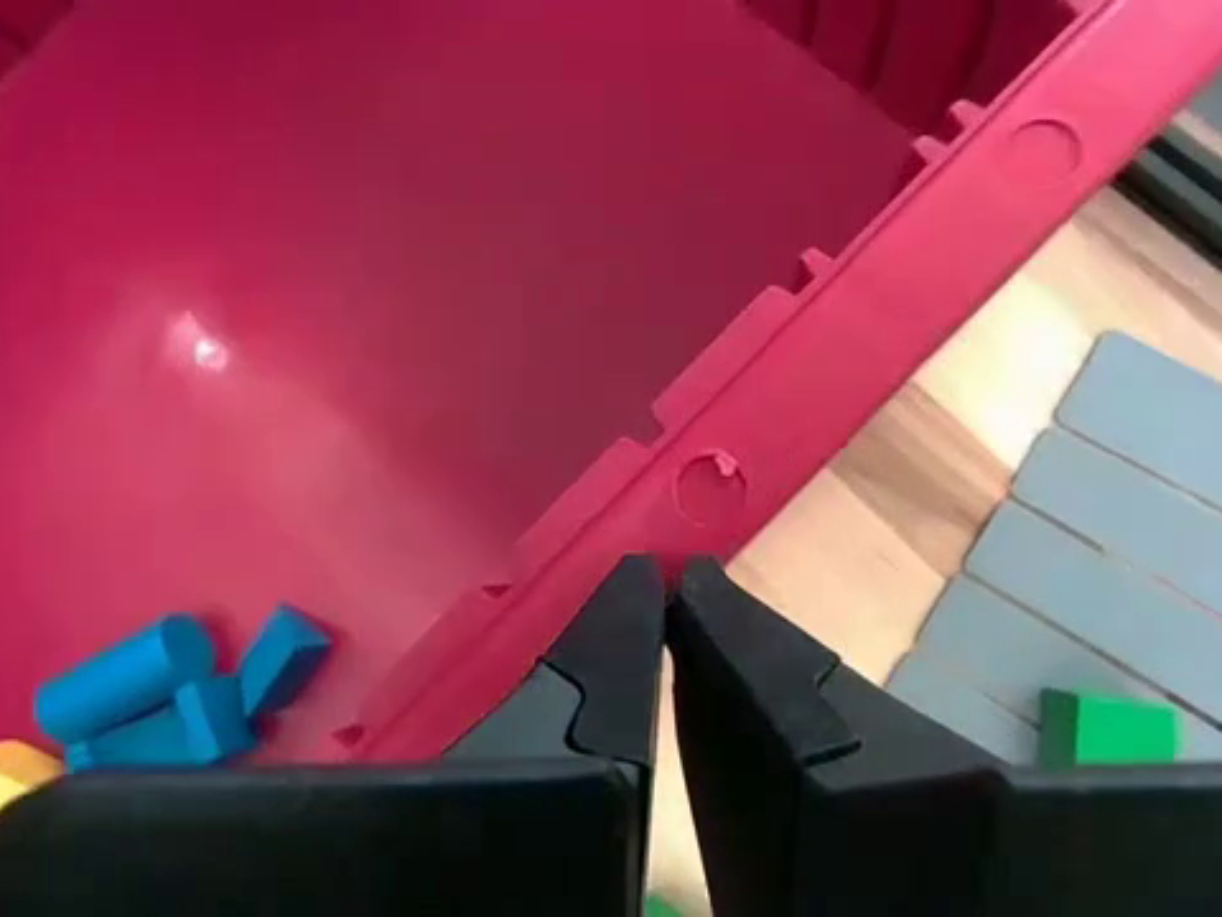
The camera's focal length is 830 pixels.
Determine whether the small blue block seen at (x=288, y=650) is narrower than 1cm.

Nope.

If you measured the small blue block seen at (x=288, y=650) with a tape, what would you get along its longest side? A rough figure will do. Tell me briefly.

4cm or so.

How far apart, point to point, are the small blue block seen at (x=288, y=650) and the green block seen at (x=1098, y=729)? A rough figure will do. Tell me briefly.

Around 28cm, point to point.

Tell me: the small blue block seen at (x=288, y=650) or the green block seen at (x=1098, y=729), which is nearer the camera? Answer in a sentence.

That would be the green block.

